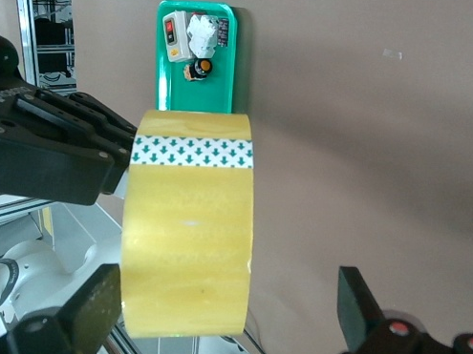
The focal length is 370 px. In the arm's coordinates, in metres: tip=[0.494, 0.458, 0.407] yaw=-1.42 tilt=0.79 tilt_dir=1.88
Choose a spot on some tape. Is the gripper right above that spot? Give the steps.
Tape: at (189, 235)
Going straight down, the gripper lands at: (233, 274)
Offset right in the picture ≈ -0.008 m
Offset up in the picture ≈ 0.021 m
Picture right, in the arm's axes = (cos(yaw), sin(yaw)) = (cos(-1.42), sin(-1.42)) = (0.150, -0.989)
Picture up, in the arm's axes = (-sin(yaw), cos(yaw)) = (0.989, 0.150)
Move = offset right × picture right + offset up × picture up = -0.008 × (0.150, -0.989) + 0.021 × (0.989, 0.150) = (0.020, 0.011) m
New position = tip + move = (0.494, 0.458) + (0.020, 0.011) = (0.514, 0.469) m
Distance to move = √(0.020² + 0.011²) = 0.023 m
Lined up (within 0.02 m)? 0.023 ≥ 0.02, so no
